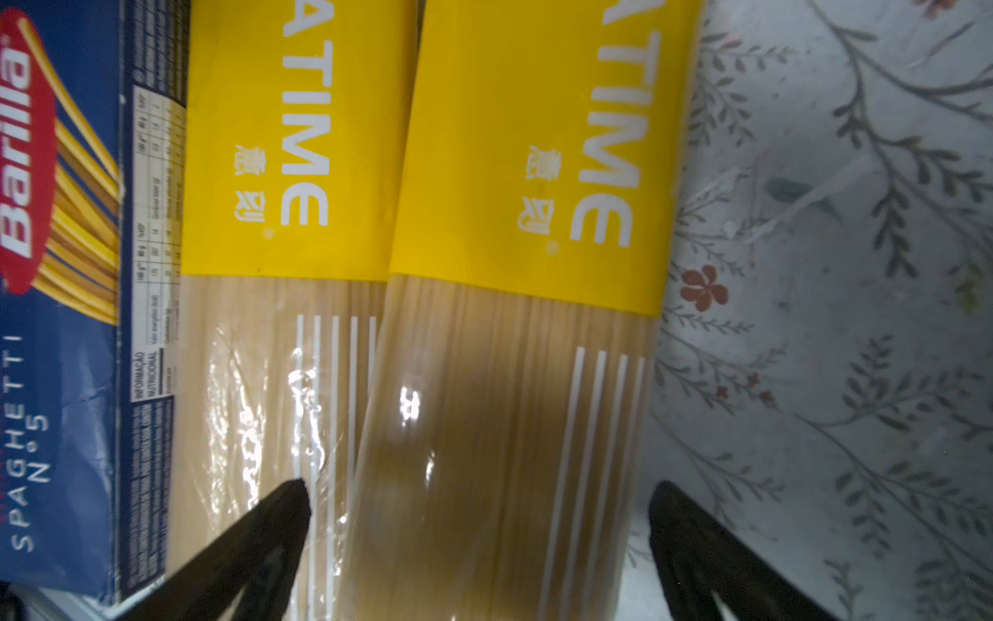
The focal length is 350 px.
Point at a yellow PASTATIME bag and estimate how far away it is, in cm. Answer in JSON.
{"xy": [539, 190], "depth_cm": 9.4}
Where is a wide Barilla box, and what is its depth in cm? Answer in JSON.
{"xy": [91, 57], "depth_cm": 11.0}
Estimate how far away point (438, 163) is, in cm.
9.7
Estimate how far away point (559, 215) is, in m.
0.093
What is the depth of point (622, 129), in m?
0.091
